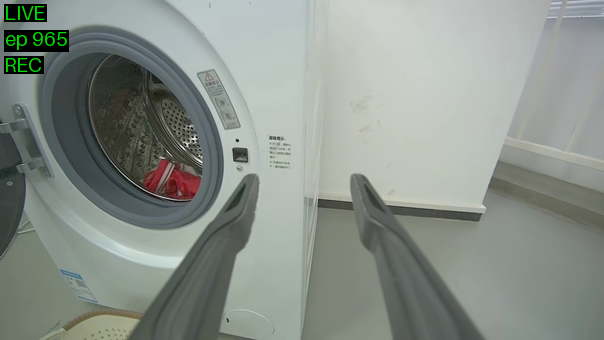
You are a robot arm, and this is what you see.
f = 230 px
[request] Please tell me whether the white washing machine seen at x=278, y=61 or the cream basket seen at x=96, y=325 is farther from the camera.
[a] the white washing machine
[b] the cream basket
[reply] b
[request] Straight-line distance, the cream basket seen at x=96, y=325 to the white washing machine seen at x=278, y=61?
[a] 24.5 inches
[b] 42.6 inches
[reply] a
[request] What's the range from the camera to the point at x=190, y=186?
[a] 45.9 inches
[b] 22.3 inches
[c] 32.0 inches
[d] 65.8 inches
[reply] b
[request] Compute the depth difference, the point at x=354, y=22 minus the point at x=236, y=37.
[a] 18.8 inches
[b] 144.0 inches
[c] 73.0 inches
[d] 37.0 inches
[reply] a
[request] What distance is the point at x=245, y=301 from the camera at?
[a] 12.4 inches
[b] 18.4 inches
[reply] b
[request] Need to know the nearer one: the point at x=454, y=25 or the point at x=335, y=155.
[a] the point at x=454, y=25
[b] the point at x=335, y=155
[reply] a
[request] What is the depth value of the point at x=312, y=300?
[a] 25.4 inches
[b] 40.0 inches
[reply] a
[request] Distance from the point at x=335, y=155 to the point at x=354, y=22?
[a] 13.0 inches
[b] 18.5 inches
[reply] b
